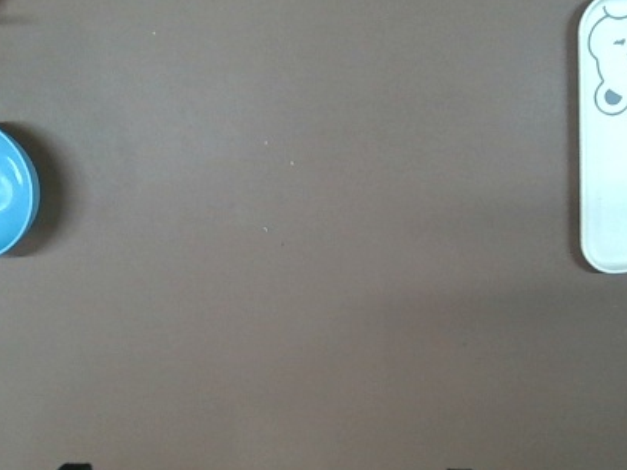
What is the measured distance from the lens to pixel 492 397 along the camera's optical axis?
0.620 meters

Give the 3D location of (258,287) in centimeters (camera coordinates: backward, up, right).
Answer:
(-61.1, -5.5, -5.6)

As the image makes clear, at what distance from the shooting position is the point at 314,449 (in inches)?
24.79

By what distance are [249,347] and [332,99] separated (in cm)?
26.5

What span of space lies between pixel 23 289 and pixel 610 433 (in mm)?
640

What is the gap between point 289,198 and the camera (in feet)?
1.968

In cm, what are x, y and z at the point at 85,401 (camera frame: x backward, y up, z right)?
(-62.7, -18.0, -24.6)

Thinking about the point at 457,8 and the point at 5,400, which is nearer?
the point at 457,8

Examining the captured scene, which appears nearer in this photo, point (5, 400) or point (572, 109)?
point (572, 109)

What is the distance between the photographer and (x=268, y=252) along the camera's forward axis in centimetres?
60.6

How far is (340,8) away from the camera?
579 millimetres

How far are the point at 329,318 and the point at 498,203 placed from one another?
20.5 cm

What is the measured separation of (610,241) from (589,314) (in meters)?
0.076

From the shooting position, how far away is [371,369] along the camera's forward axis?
0.618m

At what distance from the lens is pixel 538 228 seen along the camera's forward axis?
59.9 centimetres

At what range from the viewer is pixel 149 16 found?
1.911 feet

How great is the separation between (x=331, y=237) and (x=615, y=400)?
34.8cm

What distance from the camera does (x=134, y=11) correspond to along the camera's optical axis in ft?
1.910

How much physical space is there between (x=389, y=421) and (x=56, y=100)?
472mm

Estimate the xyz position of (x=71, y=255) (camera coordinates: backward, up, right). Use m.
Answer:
(-0.610, -0.022, -0.249)

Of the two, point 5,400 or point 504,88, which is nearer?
point 504,88
